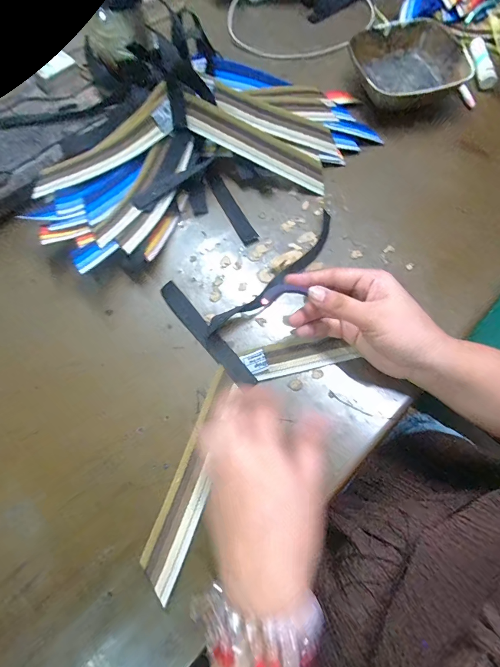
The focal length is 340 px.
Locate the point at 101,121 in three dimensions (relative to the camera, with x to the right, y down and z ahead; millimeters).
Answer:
(-178, -253, 409)

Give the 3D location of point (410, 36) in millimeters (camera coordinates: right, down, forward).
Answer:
(205, -379, 437)

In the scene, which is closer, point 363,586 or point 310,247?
point 363,586

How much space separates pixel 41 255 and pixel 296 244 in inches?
10.87

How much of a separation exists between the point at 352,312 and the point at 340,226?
0.144 m

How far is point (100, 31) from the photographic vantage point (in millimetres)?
384

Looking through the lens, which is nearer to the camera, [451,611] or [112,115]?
[451,611]

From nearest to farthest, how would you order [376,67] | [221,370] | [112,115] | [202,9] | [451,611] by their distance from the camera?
1. [451,611]
2. [221,370]
3. [112,115]
4. [376,67]
5. [202,9]

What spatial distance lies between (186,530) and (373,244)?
1.056ft

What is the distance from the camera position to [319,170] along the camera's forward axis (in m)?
0.387

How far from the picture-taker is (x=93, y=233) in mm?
356

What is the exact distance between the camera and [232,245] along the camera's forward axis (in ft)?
1.211

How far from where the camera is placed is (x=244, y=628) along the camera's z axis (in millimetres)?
180

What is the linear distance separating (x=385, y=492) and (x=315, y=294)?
0.732 ft

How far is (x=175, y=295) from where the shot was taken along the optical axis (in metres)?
0.348

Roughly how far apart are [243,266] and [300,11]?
463mm

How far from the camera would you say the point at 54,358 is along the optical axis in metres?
0.324

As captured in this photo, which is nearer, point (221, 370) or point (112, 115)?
point (221, 370)

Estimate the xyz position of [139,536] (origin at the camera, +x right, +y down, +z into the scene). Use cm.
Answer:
(-9.1, 16.7, 28.1)

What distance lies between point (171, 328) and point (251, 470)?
17.5 cm

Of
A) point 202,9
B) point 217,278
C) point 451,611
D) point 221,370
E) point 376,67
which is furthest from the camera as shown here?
point 202,9

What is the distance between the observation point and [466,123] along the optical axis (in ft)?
1.412

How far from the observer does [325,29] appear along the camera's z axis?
1.666 ft
